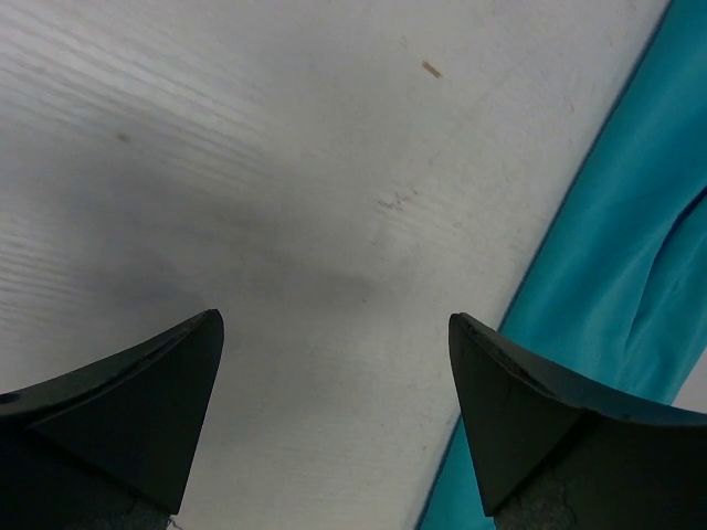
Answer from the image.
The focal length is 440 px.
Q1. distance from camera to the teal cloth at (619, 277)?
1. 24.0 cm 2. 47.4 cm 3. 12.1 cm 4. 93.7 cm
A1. 1

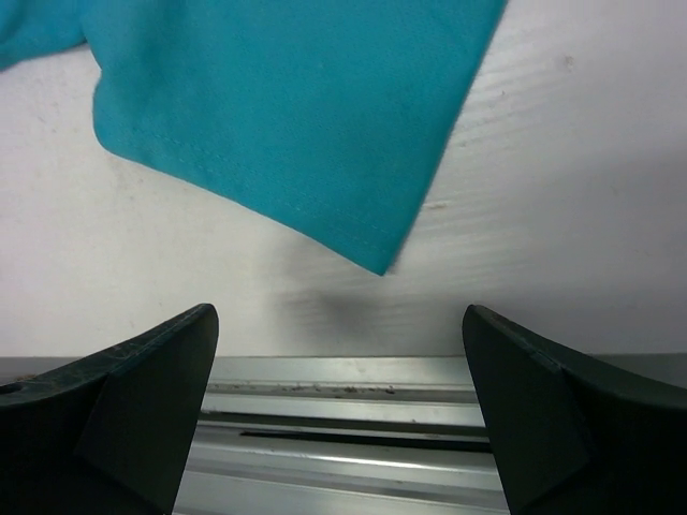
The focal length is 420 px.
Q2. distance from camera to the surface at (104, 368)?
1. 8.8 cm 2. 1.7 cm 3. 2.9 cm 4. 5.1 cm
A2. 1

